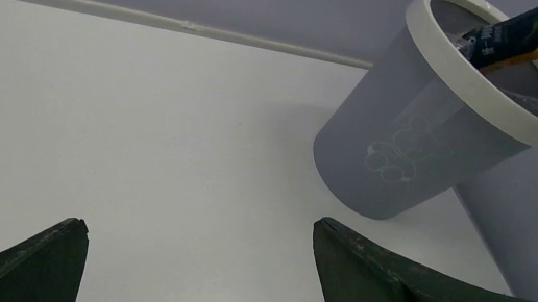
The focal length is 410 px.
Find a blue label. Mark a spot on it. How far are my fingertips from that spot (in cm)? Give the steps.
Where the fingertips would meet: pixel (200, 225), depth: about 14.9 cm
Blue label: pixel (506, 38), depth: about 44.8 cm
Forward = object depth - fingertip depth = 44.8 - 14.9 = 29.9 cm
Right of the fingertips: about 32.7 cm
Down from the fingertips: about -17.5 cm
Straight-line distance = sqrt(forward^2 + right^2 + down^2) = sqrt(29.9^2 + 32.7^2 + (-17.5)^2) = 47.6 cm
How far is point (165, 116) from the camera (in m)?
0.587
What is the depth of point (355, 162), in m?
0.591
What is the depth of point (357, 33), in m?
0.856
